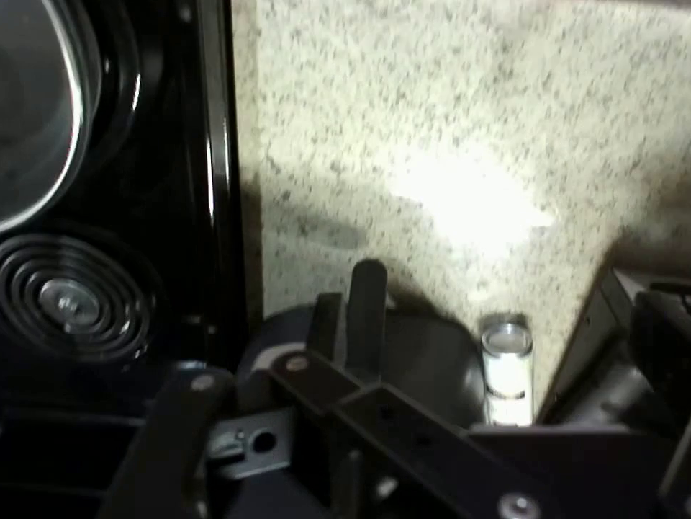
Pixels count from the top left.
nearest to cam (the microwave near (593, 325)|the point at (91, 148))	The point at (91, 148).
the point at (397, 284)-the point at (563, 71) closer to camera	The point at (563, 71).
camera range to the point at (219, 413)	10 centimetres.
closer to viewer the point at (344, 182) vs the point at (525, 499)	The point at (525, 499).
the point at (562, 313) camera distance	54 centimetres.
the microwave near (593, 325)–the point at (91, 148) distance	49 centimetres.
